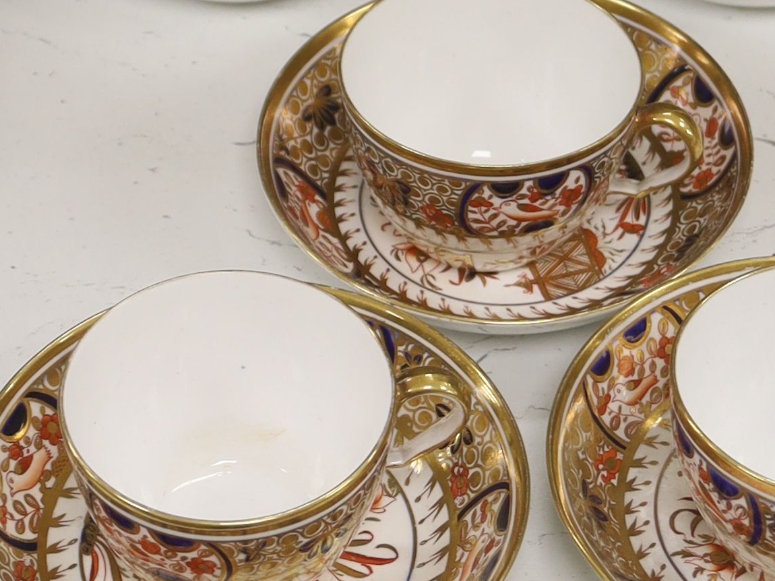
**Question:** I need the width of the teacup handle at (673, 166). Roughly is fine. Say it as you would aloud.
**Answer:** two centimetres

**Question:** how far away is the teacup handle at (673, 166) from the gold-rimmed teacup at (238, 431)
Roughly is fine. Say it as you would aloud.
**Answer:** fourteen centimetres

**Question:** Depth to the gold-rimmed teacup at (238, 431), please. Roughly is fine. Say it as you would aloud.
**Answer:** seventy-three centimetres

